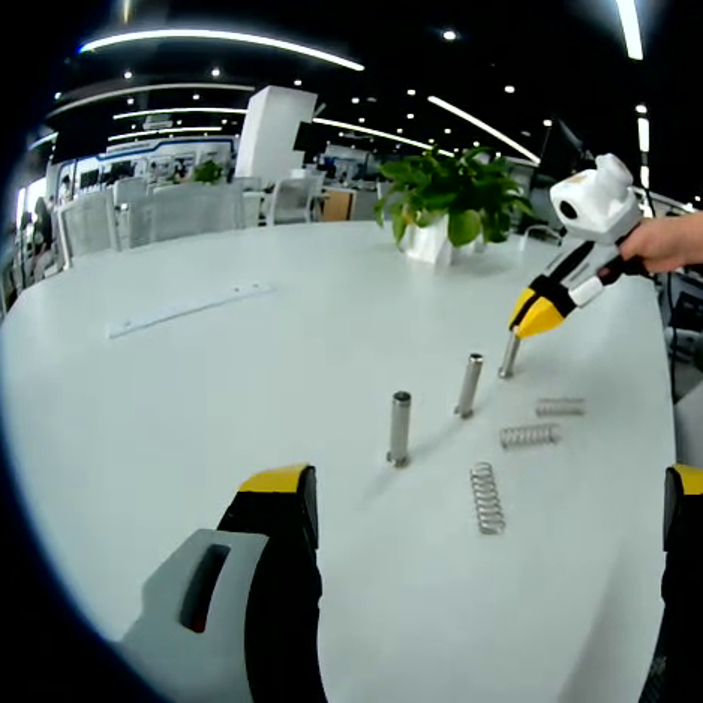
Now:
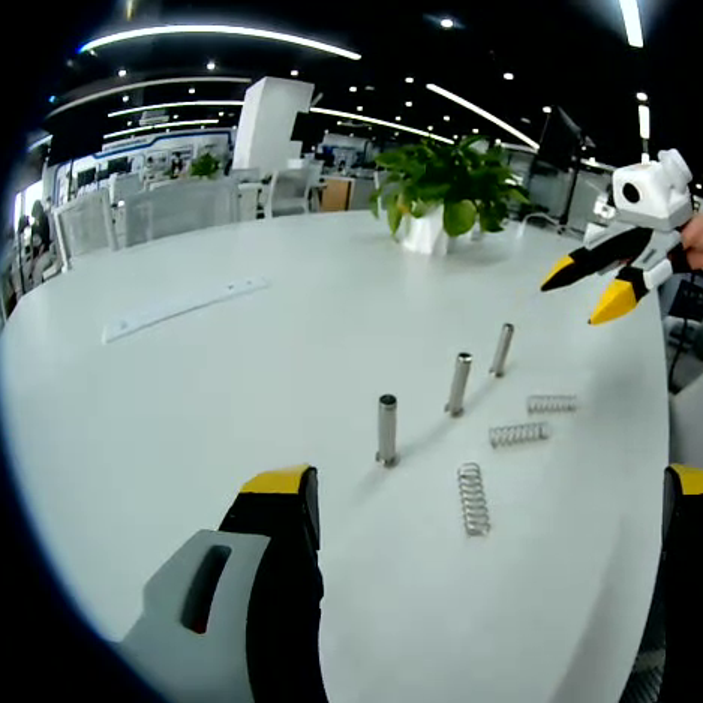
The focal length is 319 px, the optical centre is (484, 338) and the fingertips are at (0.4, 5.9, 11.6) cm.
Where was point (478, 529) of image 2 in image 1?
[492, 527]
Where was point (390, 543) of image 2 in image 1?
[401, 541]
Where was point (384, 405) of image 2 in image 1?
[398, 402]
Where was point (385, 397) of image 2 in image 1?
[399, 394]
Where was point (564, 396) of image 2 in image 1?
[572, 399]
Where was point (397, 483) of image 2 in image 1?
[409, 482]
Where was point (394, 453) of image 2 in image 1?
[406, 453]
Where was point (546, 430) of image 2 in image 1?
[556, 432]
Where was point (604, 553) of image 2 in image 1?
[615, 552]
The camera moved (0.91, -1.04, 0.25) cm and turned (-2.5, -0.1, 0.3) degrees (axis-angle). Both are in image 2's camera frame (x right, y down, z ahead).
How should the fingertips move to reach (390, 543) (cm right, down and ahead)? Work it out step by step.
Same point in image 1: (401, 541)
Lens distortion: too large to triangulate
Depth ≈ 15.2 cm
Right of the camera ≈ -5.5 cm
Down from the camera ≈ 11.9 cm
From the fingertips = (right, down, depth) − fingertips = (-5.5, 11.9, 15.2) − (0.4, 5.9, 11.6) = (-5.9, 6.0, 3.6) cm
Would the fingertips close on that exact spot? no
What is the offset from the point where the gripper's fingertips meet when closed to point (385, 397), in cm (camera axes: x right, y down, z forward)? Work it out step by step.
Same point in image 1: (399, 394)
Lens distortion: too large to triangulate
Depth ≈ 18.5 cm
Right of the camera ≈ -6.0 cm
Down from the camera ≈ 3.6 cm
From the fingertips = (right, down, depth) − fingertips = (-6.0, 3.6, 18.5) − (0.4, 5.9, 11.6) = (-6.4, -2.3, 6.9) cm
Would the fingertips close on that exact spot? no
